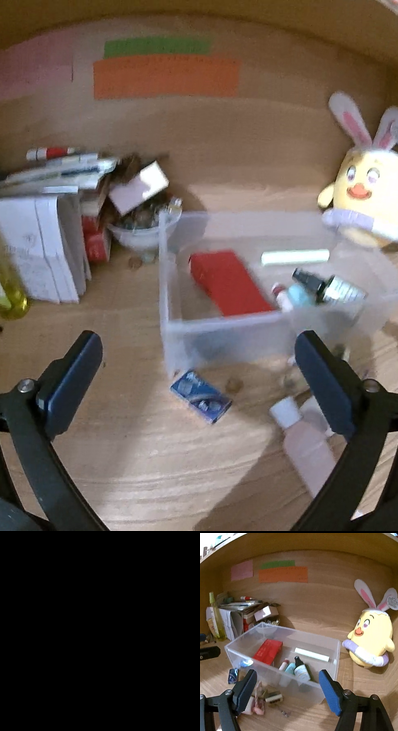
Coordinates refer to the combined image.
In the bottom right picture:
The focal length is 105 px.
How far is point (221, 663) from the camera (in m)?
0.289
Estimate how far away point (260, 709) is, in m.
0.169
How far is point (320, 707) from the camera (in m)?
0.184
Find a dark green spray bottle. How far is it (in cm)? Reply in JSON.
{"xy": [301, 669], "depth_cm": 22.5}
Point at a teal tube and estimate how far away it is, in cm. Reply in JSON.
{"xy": [291, 667], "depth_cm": 26.2}
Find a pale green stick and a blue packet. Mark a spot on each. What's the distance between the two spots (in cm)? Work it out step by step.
Pale green stick: at (312, 657), depth ~ 30.6 cm
Blue packet: at (233, 675), depth ~ 24.4 cm
Difference in the image plane ~ 22.3 cm
Depth difference = 30.6 - 24.4 = 6.2 cm
Total distance = sqrt(difference in the image plane**2 + depth difference**2) = sqrt(22.3**2 + 6.2**2) = 23.1 cm
